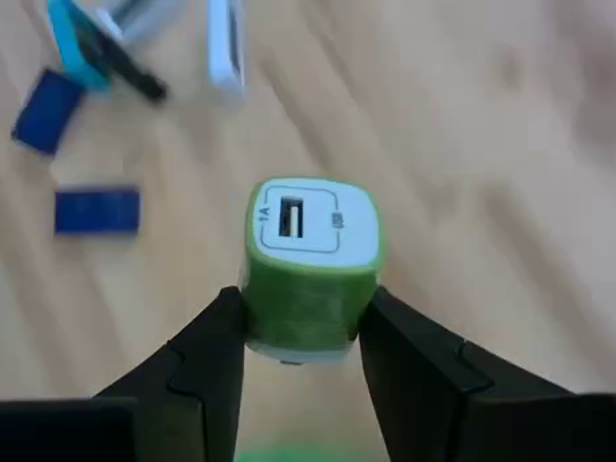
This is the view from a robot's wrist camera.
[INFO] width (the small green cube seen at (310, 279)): 26 millimeters
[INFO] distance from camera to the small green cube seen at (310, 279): 83 millimeters
